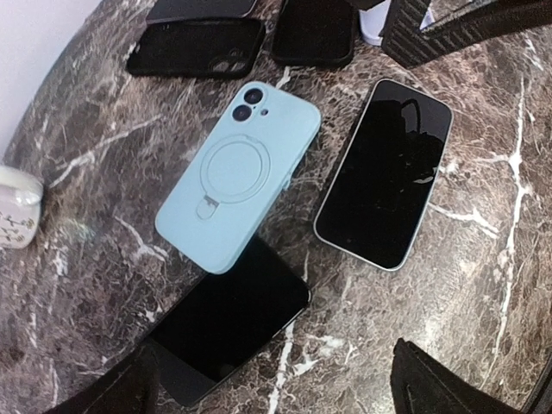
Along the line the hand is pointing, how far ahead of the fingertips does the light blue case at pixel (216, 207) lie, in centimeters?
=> 13 cm.
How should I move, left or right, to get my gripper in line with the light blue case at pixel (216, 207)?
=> Left.
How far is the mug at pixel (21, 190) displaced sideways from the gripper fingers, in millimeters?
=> Left: 257 mm.
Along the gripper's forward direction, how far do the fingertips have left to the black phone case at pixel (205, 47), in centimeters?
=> 24 cm.
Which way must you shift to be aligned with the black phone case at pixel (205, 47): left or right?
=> Left.
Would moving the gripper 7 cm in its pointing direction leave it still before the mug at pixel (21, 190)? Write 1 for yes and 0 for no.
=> 1
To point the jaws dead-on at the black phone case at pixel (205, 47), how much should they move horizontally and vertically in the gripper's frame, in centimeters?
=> Left: 7 cm / up: 13 cm.
